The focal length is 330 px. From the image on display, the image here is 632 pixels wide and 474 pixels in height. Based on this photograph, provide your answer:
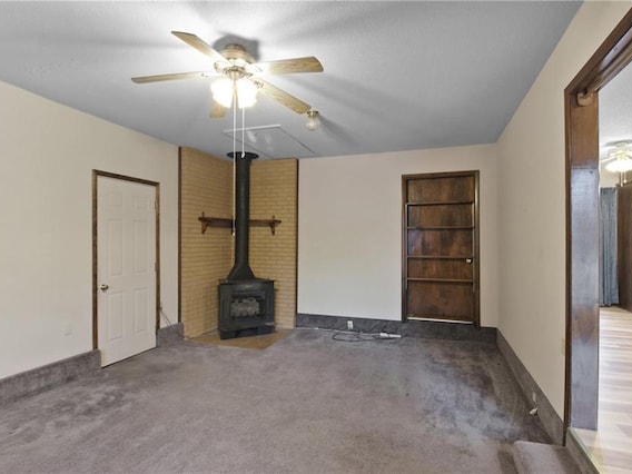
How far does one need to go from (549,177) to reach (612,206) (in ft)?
16.2

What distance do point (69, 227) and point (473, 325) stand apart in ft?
16.0

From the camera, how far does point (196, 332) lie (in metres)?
4.62

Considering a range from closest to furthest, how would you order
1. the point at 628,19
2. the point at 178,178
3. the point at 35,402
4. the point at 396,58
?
the point at 628,19 → the point at 396,58 → the point at 35,402 → the point at 178,178

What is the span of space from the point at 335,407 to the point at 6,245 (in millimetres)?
3010

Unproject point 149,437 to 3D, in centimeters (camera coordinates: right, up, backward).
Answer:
(-114, -138, -223)

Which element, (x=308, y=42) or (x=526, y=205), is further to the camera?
(x=526, y=205)

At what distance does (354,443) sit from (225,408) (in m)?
1.07

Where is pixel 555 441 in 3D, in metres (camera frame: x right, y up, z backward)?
(1.53, -1.30, -2.13)

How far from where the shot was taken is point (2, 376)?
2.61 meters

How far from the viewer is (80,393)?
112 inches

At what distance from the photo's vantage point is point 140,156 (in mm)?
3897

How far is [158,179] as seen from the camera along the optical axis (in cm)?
415

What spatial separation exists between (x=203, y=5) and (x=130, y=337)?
351 cm

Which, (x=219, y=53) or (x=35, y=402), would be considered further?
(x=35, y=402)

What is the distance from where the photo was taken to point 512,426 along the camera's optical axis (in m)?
2.39

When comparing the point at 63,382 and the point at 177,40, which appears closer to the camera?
the point at 177,40

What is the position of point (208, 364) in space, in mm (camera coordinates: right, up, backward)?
(-1181, -1396, -3575)

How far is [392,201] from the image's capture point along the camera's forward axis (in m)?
4.81

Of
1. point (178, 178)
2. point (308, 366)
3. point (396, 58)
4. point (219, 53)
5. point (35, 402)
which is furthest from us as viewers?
point (178, 178)

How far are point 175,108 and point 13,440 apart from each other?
9.40 feet

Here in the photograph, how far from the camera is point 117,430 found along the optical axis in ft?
7.58

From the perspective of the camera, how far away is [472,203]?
4.60 metres
